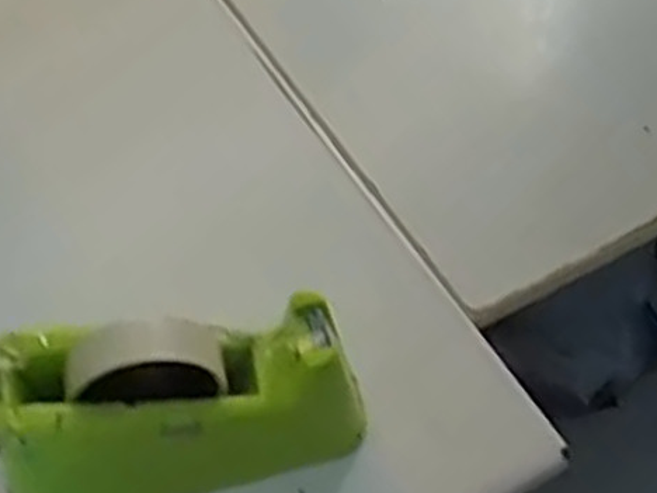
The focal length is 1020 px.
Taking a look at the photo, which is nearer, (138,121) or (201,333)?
(201,333)

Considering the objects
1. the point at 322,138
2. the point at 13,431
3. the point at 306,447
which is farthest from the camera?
the point at 322,138

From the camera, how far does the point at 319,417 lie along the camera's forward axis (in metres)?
0.576

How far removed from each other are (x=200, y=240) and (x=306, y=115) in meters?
0.124

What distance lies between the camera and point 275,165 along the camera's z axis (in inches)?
30.00

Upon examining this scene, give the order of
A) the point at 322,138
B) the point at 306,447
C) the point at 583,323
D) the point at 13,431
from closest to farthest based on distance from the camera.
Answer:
1. the point at 13,431
2. the point at 306,447
3. the point at 322,138
4. the point at 583,323

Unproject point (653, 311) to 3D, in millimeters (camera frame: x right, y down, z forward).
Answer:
(420, 84, 1335)

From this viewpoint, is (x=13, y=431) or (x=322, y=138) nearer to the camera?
(x=13, y=431)

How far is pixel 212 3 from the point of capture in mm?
838

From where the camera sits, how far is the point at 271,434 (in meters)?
0.571

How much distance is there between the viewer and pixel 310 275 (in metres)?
0.728

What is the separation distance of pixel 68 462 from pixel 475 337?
26.8cm

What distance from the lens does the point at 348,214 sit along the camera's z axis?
72.7 cm

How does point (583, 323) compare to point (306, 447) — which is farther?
point (583, 323)

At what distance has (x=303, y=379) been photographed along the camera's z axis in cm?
55.8

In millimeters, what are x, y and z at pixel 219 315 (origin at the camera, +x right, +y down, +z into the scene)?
(-79, 50, 745)

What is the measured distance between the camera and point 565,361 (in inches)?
42.54

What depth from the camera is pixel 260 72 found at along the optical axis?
31.19 inches

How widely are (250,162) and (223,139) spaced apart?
3.1 cm

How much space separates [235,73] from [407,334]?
264 mm

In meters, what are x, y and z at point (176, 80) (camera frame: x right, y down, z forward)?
(-0.122, -0.132, 0.814)

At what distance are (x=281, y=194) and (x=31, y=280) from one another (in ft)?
0.668

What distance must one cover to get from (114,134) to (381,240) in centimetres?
24.5
